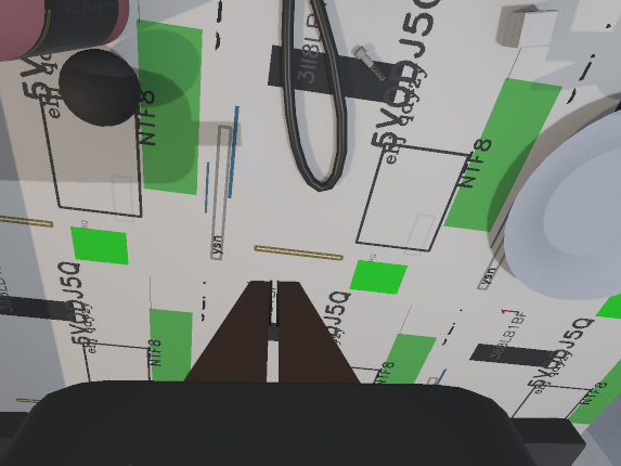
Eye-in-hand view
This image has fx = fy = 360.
[request] How far apart sideways are the gripper tips and the bolt located at [369, 62], and in what direction?
[reply] Right: 52 millimeters
[request] Say whether the bottle located at [24, 3] is left of the gripper. Yes or no?
[reply] Yes
[request] What is the depth gap between the gripper fingertips and the bolt located at [369, 62], along the approach direction only?
[reply] 124 millimeters
[request] Teleop check — nudging the hand 190 millimeters forward, would it still be short of the plate located at [574, 217]? Yes or no?
[reply] No
[request] From the end effector's own viewpoint, up or down to point at the ball located at [100, 87]?
[reply] Up
[request] what's the in-plane offset to the block located at [530, 28] from the tool tip's line
[reply] Right: 131 millimeters; up: 74 millimeters
